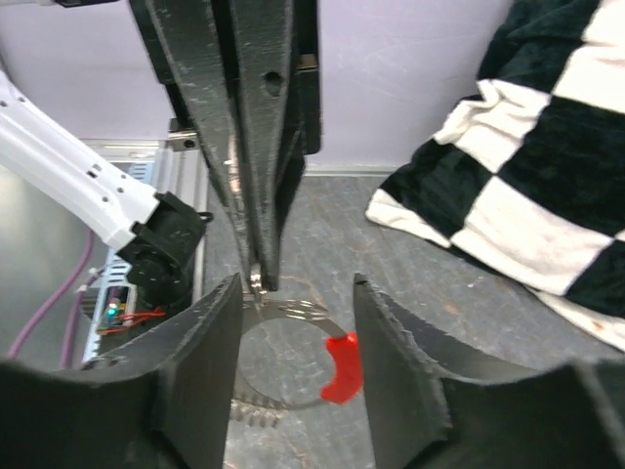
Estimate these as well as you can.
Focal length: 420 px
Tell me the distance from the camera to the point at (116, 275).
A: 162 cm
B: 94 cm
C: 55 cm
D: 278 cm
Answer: C
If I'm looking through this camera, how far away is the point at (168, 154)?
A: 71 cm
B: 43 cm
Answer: A
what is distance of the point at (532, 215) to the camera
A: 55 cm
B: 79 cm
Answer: A
